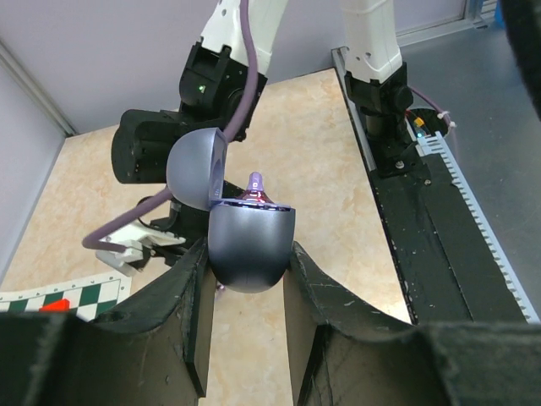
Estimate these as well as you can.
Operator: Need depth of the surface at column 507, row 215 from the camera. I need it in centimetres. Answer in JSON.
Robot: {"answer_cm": 51.5}
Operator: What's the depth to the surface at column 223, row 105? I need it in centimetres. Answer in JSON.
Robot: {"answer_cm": 35.6}
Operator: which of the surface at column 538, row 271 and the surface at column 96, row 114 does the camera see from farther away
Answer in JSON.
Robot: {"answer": "surface at column 96, row 114"}
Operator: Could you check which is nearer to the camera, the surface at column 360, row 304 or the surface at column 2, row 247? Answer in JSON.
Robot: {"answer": "surface at column 360, row 304"}
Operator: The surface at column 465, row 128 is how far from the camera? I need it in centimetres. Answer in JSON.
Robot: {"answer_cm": 62.5}
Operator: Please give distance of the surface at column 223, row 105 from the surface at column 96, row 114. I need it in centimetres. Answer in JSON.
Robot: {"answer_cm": 75.0}
